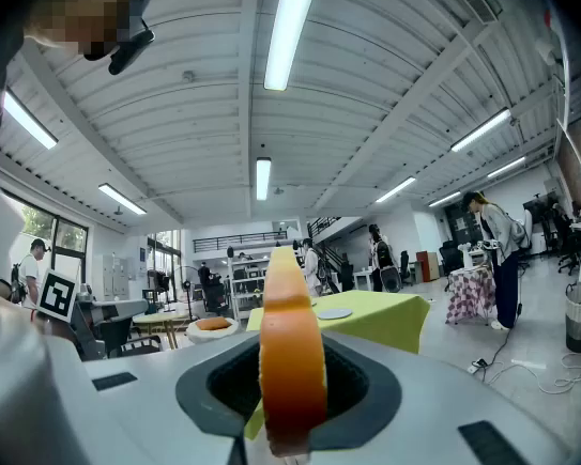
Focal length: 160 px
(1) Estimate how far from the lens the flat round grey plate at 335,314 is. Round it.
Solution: 0.6m
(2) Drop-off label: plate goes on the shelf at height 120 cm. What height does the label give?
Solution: The label gives a height of 120 cm.
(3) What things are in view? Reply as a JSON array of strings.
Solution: ["orange and yellow object", "gripper", "table with cloth", "round plate", "people", "chairs", "shelves", "ceiling lights", "windows", "stairs", "black and white square marker", "cables"]
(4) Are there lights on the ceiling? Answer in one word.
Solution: Yes
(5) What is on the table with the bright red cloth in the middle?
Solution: The cloth on the middle table is yellow-green, not red, and a round grey plate is on it.
